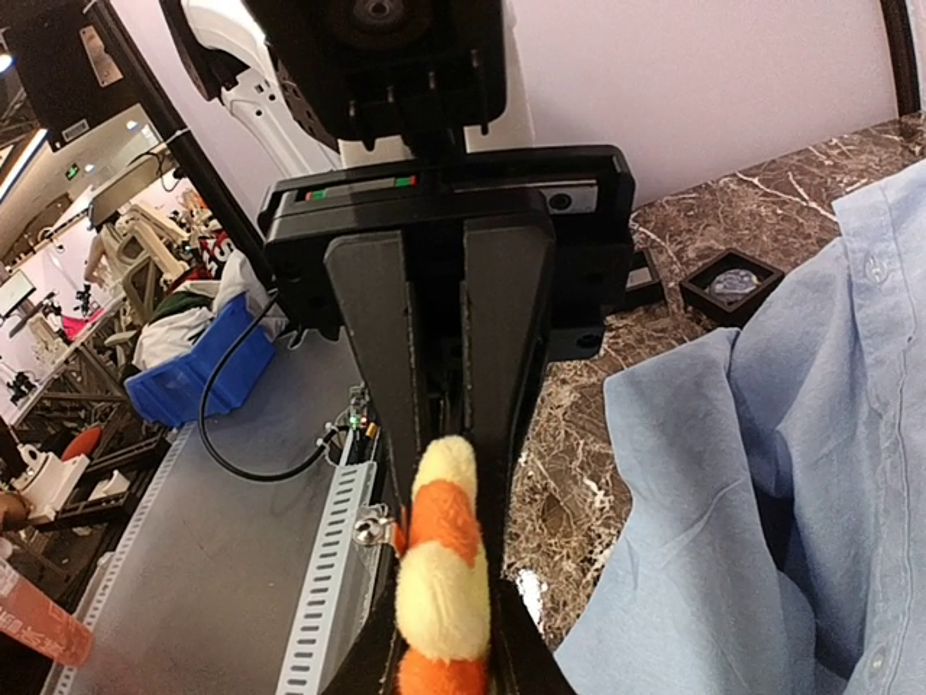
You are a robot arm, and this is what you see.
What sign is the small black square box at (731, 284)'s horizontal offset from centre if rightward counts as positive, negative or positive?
positive
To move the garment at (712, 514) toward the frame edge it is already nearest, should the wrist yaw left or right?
left
